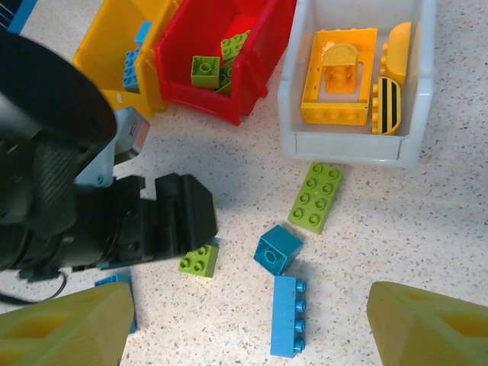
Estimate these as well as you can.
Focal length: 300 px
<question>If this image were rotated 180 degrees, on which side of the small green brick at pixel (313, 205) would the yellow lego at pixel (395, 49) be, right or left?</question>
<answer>left</answer>
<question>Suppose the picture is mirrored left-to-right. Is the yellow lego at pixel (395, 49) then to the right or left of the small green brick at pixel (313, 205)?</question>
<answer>left</answer>
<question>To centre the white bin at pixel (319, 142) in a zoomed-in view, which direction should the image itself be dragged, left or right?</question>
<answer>left</answer>
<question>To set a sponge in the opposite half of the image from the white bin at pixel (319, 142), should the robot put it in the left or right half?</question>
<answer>left</answer>
